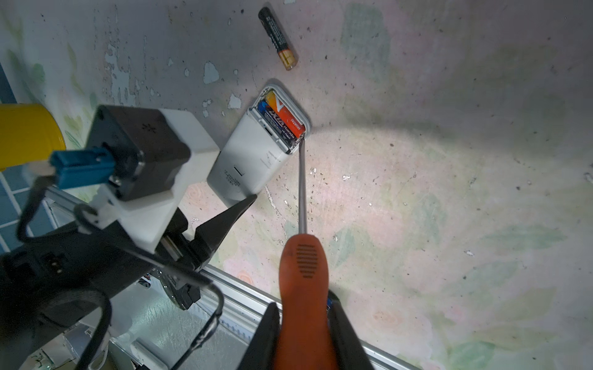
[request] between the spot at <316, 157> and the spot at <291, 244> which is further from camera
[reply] The spot at <316, 157>
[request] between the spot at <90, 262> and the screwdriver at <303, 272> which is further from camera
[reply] The spot at <90, 262>
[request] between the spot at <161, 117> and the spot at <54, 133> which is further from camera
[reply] The spot at <54, 133>
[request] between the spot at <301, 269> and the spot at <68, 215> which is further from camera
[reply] The spot at <68, 215>
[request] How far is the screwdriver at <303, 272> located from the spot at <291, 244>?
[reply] 13 millimeters
